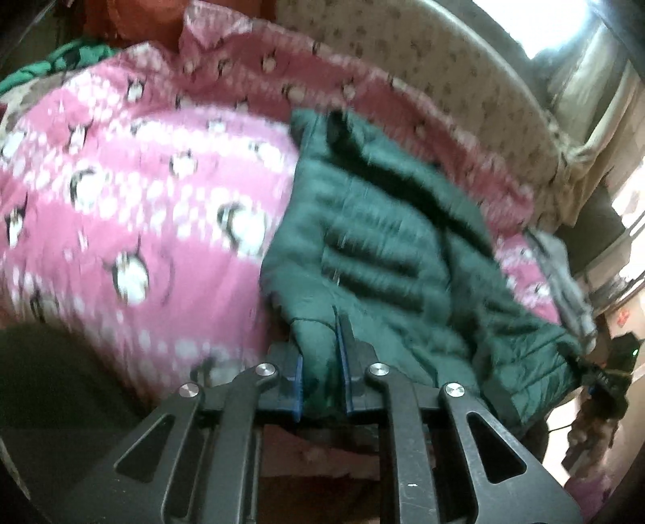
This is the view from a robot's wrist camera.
Prompt: Which is the closer of the two, the dark green quilted puffer jacket seen at (387, 258) or pixel (232, 300)?
Response: pixel (232, 300)

Prompt: Who's closer to the camera, pixel (238, 282) or pixel (204, 159)?
Response: pixel (238, 282)

Prompt: What's the length of the vector from the pink penguin blanket seen at (133, 210) to the dark green quilted puffer jacket seen at (387, 258)?
Response: around 258 mm

Prompt: Which would the camera see as farther away: pixel (374, 242) or the pink penguin blanket seen at (133, 210)?
Response: pixel (374, 242)

Prompt: How far does the camera sit from pixel (433, 89)?
Response: around 455 mm

Prompt: which one is more distant pixel (447, 75) or pixel (517, 259)
Response: pixel (517, 259)

Prompt: So how far is pixel (232, 300) from pixel (374, 242)?
Response: around 152 mm

